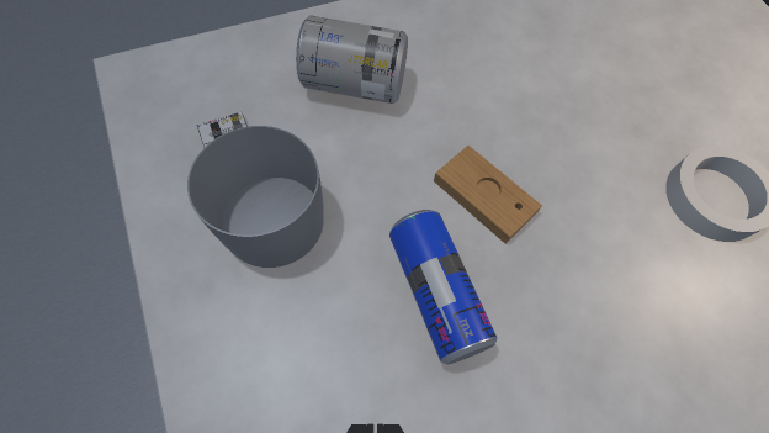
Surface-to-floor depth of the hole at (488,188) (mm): 5 millimeters
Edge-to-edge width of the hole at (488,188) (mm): 26 millimeters
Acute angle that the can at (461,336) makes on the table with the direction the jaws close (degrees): 69 deg
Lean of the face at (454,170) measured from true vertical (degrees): 90 deg
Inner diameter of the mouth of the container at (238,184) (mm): 107 millimeters
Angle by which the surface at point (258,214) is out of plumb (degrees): 90 deg
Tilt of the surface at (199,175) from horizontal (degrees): 89 deg
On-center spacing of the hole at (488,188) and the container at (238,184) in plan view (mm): 223 millimeters
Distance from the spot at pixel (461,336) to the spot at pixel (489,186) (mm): 178 millimeters
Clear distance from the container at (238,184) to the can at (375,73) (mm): 101 millimeters
